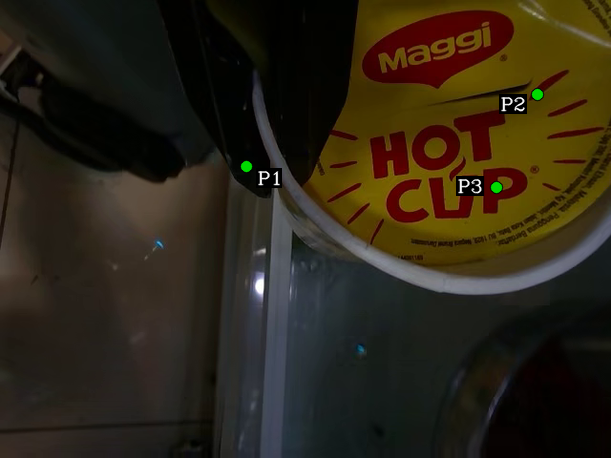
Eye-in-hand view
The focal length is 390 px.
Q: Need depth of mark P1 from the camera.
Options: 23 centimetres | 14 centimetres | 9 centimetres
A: 9 centimetres
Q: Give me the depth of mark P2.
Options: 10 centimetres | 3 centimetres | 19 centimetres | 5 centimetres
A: 10 centimetres
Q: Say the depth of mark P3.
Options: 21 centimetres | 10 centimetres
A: 10 centimetres
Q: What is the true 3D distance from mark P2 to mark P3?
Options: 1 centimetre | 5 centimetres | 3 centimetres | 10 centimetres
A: 3 centimetres
